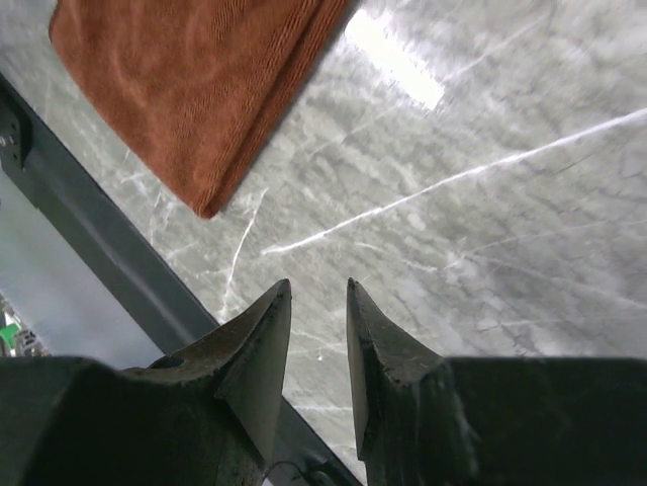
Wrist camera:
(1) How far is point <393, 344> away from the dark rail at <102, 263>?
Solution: 40.1 centimetres
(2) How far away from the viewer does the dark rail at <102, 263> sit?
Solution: 40.3 centimetres
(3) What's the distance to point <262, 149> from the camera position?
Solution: 22.8 centimetres
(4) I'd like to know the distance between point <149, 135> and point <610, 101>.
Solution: 26.1 centimetres
